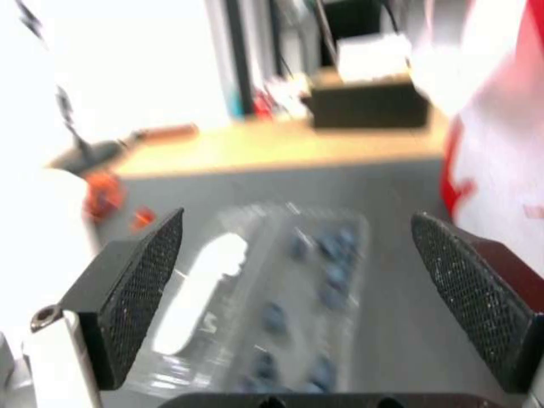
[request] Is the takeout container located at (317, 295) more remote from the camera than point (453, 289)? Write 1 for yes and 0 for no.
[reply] 1
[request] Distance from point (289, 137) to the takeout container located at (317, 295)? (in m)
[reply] Roughly 0.36 m.
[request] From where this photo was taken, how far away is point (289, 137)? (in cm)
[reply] It's 60 cm away.
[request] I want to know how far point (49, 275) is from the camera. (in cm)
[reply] About 29 cm from the camera.
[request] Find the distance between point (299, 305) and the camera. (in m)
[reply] 0.28 m or so.
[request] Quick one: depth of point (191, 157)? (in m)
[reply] Close to 0.63 m.
